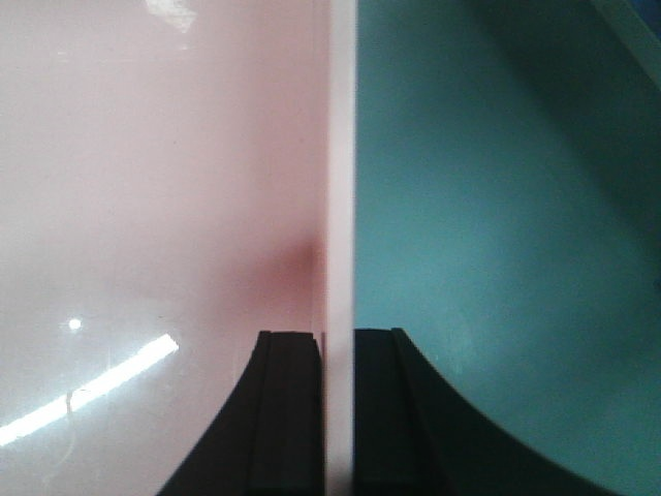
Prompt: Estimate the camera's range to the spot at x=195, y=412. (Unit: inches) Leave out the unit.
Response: 6.5

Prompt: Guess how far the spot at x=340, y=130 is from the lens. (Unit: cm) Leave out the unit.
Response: 12.4

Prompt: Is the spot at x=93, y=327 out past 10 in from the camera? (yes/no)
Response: no

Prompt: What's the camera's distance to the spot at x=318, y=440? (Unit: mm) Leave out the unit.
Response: 78

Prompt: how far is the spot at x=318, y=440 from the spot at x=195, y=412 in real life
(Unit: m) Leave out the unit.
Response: 0.100

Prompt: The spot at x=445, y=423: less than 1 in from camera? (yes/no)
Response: no

